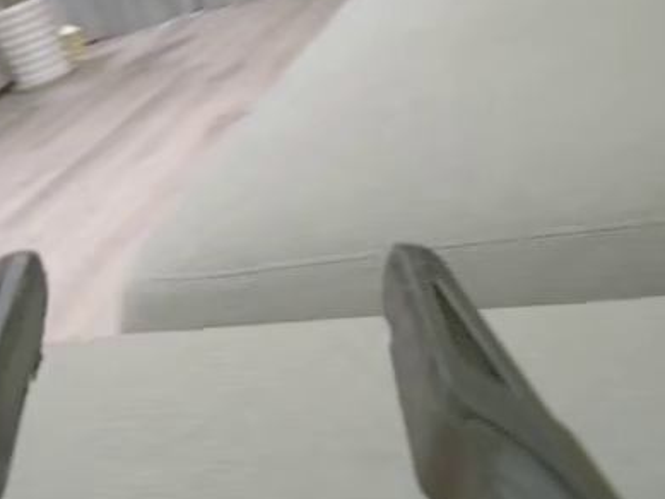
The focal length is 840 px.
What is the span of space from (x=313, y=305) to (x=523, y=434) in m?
0.50

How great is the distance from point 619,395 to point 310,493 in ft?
0.38

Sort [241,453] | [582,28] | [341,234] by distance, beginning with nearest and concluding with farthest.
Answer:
1. [241,453]
2. [341,234]
3. [582,28]

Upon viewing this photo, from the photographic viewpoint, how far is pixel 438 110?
2.211ft

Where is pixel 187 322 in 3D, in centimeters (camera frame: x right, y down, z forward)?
(-10.8, 5.4, 61.8)

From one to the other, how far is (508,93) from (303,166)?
16.5 cm

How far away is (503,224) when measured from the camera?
0.55 m

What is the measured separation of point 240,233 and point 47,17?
319.3 cm

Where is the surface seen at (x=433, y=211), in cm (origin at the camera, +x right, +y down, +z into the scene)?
(6.5, -2.6, 57.2)

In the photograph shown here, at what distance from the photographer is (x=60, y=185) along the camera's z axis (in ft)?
6.95

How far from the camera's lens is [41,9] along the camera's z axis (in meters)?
3.40

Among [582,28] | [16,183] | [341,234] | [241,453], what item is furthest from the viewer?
[16,183]

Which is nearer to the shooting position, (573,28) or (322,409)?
(322,409)

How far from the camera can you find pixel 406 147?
637mm

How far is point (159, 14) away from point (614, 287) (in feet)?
12.66

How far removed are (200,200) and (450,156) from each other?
0.21 m

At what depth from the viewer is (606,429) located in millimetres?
304

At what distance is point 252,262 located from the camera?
60.5 cm

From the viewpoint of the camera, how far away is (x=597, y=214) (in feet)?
1.73

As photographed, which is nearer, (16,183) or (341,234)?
(341,234)

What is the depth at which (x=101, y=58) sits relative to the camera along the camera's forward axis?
3635 millimetres

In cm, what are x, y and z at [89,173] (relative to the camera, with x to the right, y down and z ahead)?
(-63.0, -19.6, 211.6)

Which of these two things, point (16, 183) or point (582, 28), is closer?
point (582, 28)
